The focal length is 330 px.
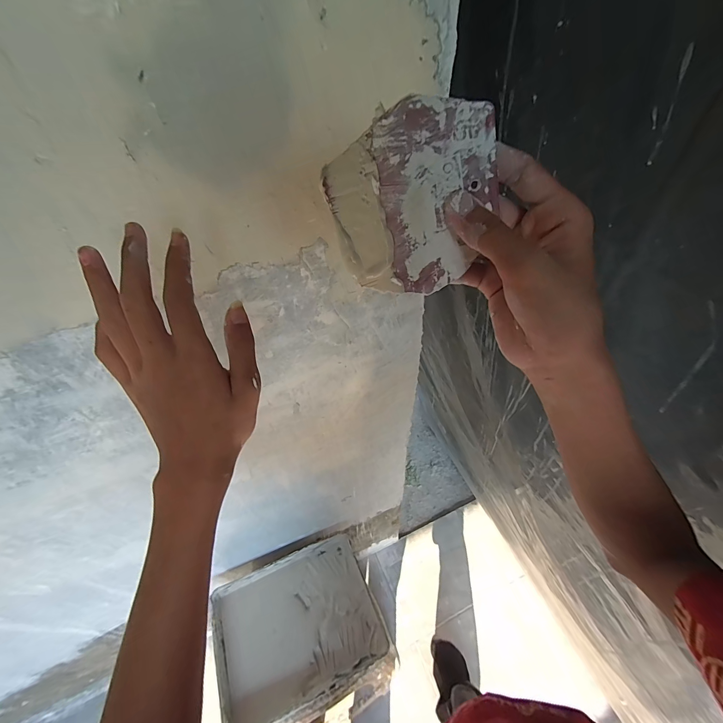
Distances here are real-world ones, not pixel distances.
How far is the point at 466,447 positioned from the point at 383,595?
62.0 centimetres

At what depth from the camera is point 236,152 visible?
0.877ft

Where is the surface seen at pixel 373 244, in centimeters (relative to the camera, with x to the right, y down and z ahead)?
(0.7, -7.0, 19.6)

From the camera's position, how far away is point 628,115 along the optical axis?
0.776 feet

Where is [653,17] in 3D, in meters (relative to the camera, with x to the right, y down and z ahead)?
(0.182, -0.214, 0.204)

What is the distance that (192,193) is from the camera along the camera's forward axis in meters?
0.274

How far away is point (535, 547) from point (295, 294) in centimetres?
85.3

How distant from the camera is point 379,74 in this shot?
27.1cm

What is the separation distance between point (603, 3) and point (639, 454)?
0.316 metres

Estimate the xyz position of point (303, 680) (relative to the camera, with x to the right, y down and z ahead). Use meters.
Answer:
(-0.124, 0.678, 0.695)

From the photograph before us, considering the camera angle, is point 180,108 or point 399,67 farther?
point 399,67

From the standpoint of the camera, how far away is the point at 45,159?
230 millimetres

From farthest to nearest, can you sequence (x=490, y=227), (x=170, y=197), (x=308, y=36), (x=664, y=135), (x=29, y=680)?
1. (x=29, y=680)
2. (x=170, y=197)
3. (x=308, y=36)
4. (x=664, y=135)
5. (x=490, y=227)

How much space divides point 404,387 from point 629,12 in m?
0.468

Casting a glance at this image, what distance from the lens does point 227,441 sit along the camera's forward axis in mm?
236

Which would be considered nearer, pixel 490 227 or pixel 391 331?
pixel 490 227

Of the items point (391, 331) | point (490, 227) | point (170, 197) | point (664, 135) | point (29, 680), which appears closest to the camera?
point (490, 227)

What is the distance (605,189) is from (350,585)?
0.911 m

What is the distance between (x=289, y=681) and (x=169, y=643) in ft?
2.312

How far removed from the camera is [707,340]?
240 millimetres

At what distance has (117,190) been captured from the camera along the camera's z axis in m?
0.254

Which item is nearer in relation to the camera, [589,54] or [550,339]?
[550,339]

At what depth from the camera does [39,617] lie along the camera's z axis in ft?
1.999
